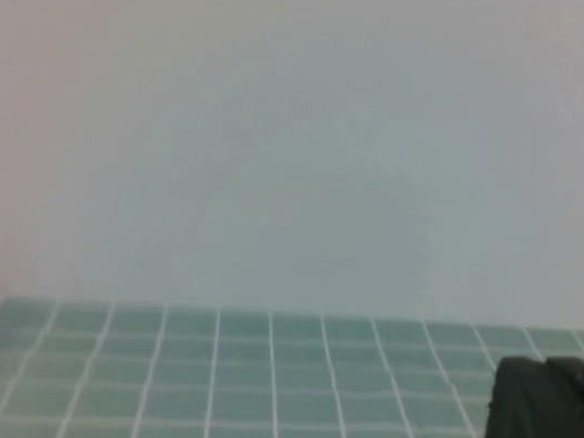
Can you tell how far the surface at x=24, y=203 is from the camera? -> roughly 51.3 centimetres
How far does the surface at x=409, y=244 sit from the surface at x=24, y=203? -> roughly 30.4 centimetres
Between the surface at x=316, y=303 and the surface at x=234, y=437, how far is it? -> roughly 16.5 centimetres
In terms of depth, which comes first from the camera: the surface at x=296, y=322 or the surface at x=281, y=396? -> the surface at x=281, y=396
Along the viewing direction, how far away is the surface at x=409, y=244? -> roughly 54.3 centimetres
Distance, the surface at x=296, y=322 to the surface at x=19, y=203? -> roughly 24.2 centimetres
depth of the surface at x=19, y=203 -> roughly 51.3 centimetres
